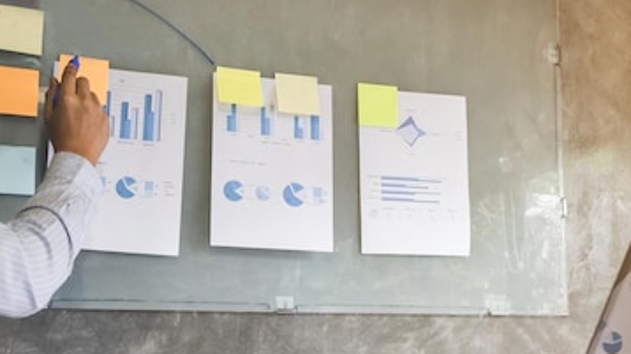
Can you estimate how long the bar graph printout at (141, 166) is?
Probably 0.26 m.

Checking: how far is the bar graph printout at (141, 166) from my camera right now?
1.38 m, roughly.

